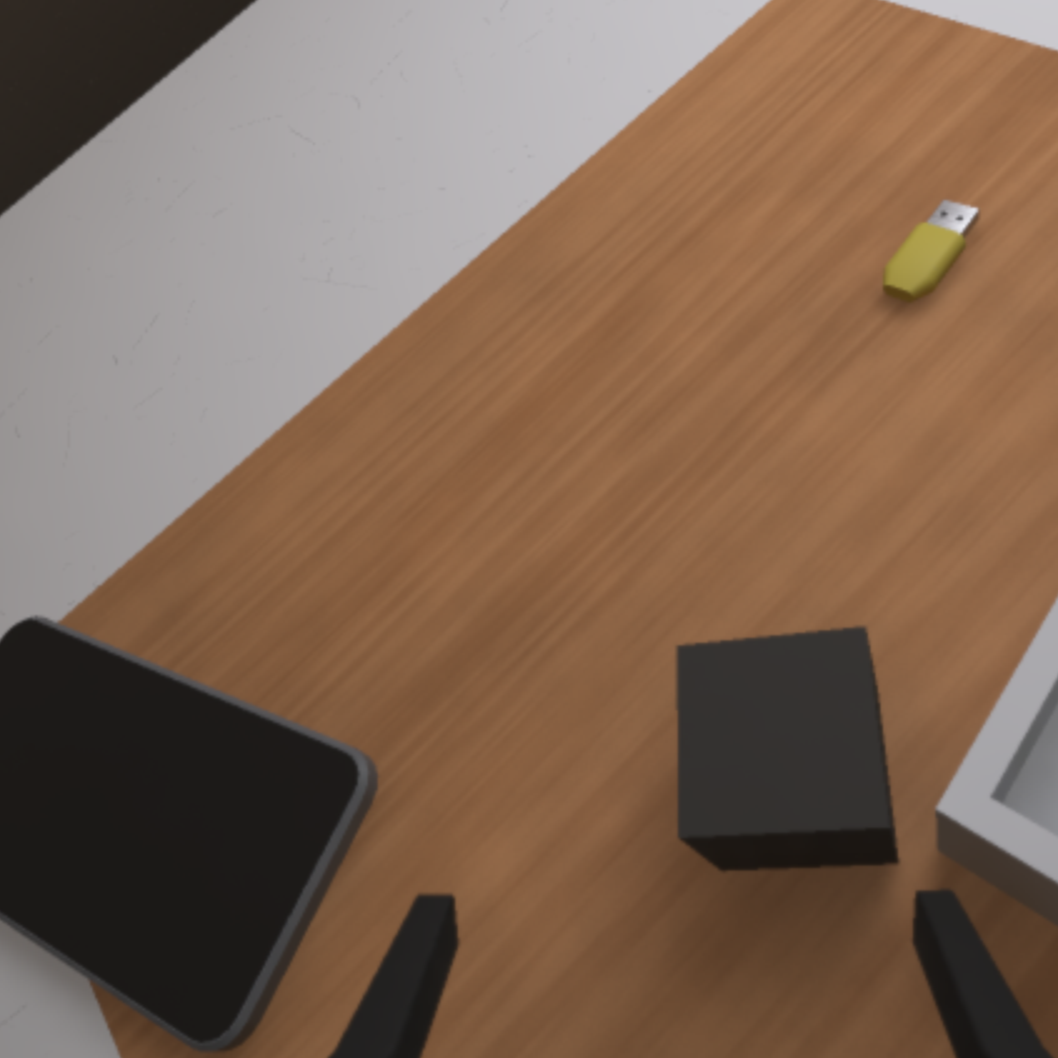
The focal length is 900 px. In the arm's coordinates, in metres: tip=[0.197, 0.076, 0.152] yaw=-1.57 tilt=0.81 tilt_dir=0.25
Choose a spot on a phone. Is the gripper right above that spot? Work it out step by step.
Phone: pixel (133, 824)
Spot straight below the gripper: (769, 960)
Offset right in the picture ≈ -0.174 m
Offset up in the picture ≈ 0.037 m
Picture right, in the arm's axes = (cos(yaw), sin(yaw)) = (cos(-1.57), sin(-1.57)) = (0.001, -1.000)
Picture up, in the arm's axes = (-sin(yaw), cos(yaw)) = (1.000, 0.001)
Move = offset right × picture right + offset up × picture up = -0.174 × (0.001, -1.000) + 0.037 × (1.000, 0.001) = (0.037, 0.174) m
New position = tip + move = (0.197, 0.076) + (0.037, 0.174) = (0.234, 0.250) m
Distance to move = √(0.037² + 0.174²) = 0.178 m
Lined up (within 0.02 m)? 0.178 ≥ 0.02, so no
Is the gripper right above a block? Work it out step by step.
Block: pixel (784, 754)
Spot straight below the gripper: (769, 960)
Offset right in the picture ≈ 0.012 m
Offset up in the picture ≈ 0.034 m
Picture right, in the arm's axes = (cos(yaw), sin(yaw)) = (cos(-1.57), sin(-1.57)) = (0.001, -1.000)
Picture up, in the arm's axes = (-sin(yaw), cos(yaw)) = (1.000, 0.001)
Move = offset right × picture right + offset up × picture up = 0.012 × (0.001, -1.000) + 0.034 × (1.000, 0.001) = (0.034, -0.012) m
New position = tip + move = (0.197, 0.076) + (0.034, -0.012) = (0.231, 0.064) m
Distance to move = √(0.034² + (-0.012)²) = 0.036 m
Lined up (within 0.02 m)? 0.036 ≥ 0.02, so no
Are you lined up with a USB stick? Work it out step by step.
USB stick: pixel (929, 251)
Spot straight below the gripper: (769, 960)
Offset right in the picture ≈ 0.062 m
Offset up in the picture ≈ 0.192 m
Picture right, in the arm's axes = (cos(yaw), sin(yaw)) = (cos(-1.57), sin(-1.57)) = (0.001, -1.000)
Picture up, in the arm's axes = (-sin(yaw), cos(yaw)) = (1.000, 0.001)
Move = offset right × picture right + offset up × picture up = 0.062 × (0.001, -1.000) + 0.192 × (1.000, 0.001) = (0.192, -0.062) m
New position = tip + move = (0.197, 0.076) + (0.192, -0.062) = (0.389, 0.014) m
Distance to move = √(0.192² + (-0.062)²) = 0.202 m
Lined up (within 0.02 m)? 0.202 ≥ 0.02, so no
